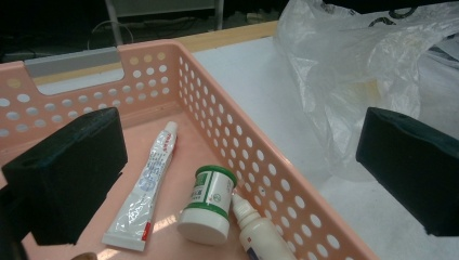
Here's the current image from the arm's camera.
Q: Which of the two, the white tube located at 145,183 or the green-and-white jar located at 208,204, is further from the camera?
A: The white tube.
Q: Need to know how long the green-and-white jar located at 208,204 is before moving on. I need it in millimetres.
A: About 64 mm.
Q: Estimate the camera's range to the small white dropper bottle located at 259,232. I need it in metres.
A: About 0.180 m.
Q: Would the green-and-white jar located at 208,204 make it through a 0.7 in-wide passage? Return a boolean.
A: False
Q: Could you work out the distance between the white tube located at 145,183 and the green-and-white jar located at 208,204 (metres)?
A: About 0.068 m.
